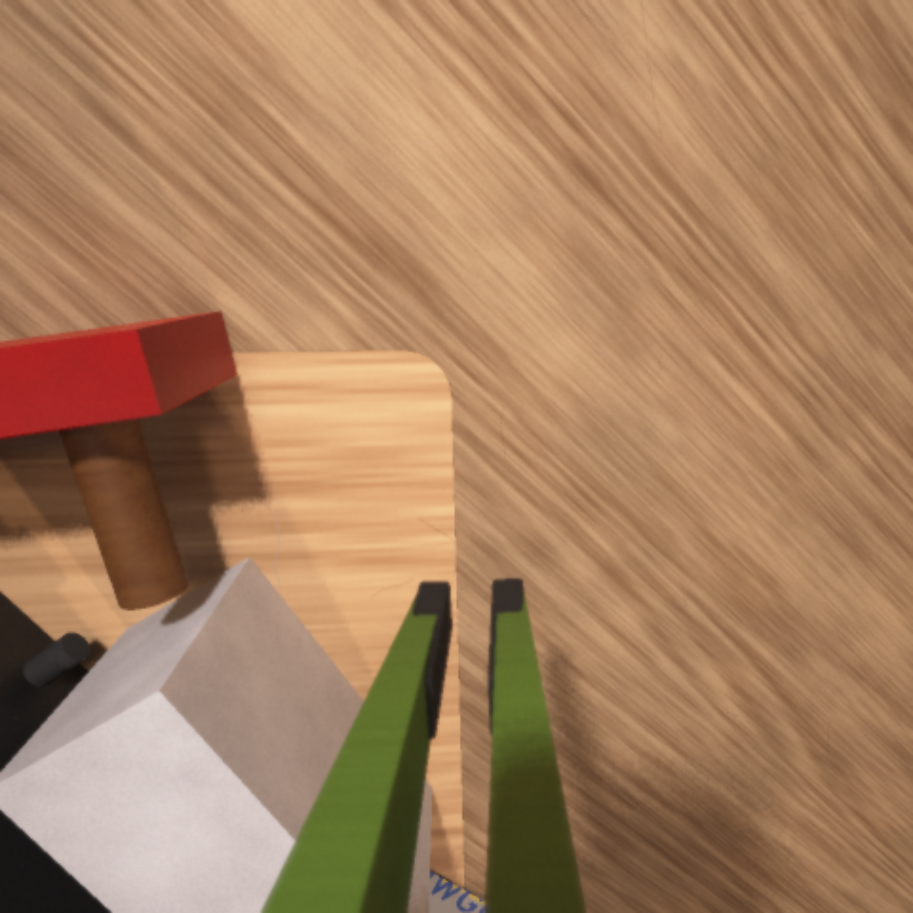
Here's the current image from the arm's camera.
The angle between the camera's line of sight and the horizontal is 74°.
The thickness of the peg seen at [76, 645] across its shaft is 1 centimetre.
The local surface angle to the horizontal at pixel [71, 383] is 0°.
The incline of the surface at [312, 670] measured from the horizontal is 90°.
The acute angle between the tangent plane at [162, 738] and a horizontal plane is 0°.
